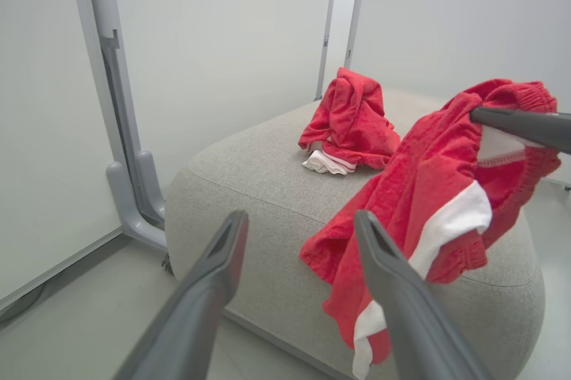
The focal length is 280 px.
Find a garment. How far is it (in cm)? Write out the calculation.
Location: (349, 131)
Edge pixels: (339, 160), (380, 85)
Apparent size = √((380 − 339)² + (160 − 85)²) = 85 px
Real size ≈ 12.9 cm
Depth = focal length × real size / apparent size = 280 × 12.9 / 85 = 42.5 cm
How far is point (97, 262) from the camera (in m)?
0.67
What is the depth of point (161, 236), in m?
0.68
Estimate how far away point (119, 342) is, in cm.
52.2
